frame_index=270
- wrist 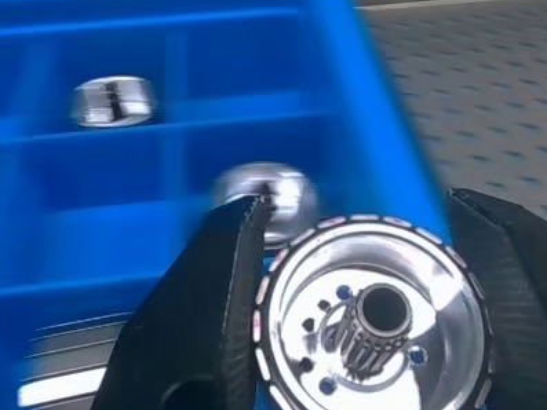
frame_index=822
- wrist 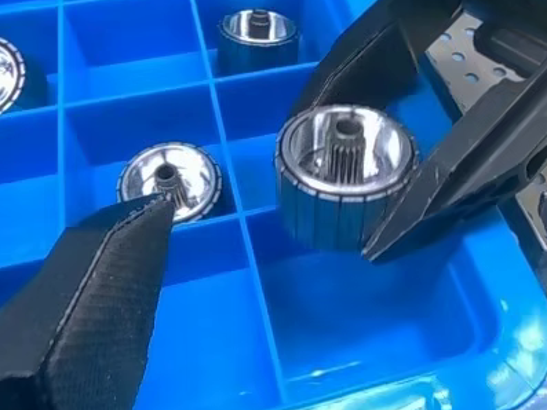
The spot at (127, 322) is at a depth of 3.3 inches.
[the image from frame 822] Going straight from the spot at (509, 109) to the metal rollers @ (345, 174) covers 1.7 inches.
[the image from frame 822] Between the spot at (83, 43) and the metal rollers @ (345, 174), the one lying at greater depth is the spot at (83, 43).
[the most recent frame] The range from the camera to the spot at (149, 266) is 3.7 inches.
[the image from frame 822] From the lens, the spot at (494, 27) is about 6.4 inches away.
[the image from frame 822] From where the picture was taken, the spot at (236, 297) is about 7.2 inches away.
